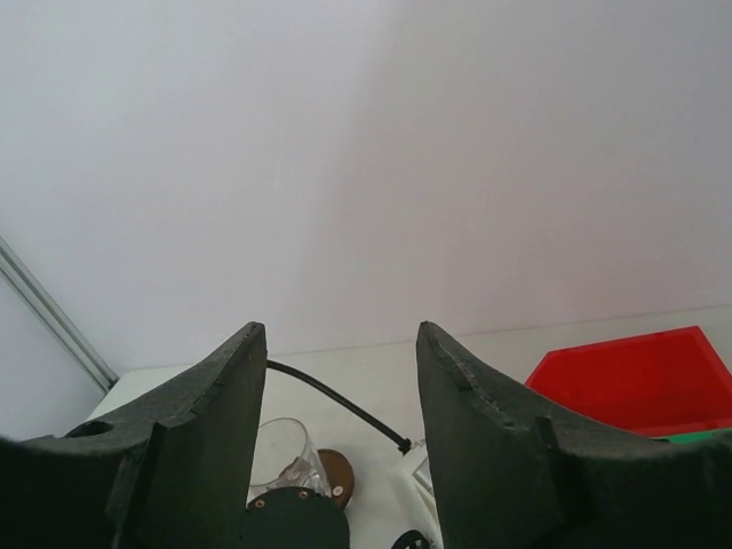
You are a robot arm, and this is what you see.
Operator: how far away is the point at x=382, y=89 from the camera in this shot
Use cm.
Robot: 54.5 centimeters
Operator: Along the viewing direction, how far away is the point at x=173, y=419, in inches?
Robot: 3.0 inches
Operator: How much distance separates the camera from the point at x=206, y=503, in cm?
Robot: 8.3 centimeters
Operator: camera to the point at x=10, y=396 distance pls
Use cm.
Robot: 84.1 centimeters
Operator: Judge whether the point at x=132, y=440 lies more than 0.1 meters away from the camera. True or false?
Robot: false
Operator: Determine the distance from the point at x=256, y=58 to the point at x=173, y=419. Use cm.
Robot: 55.7 centimeters
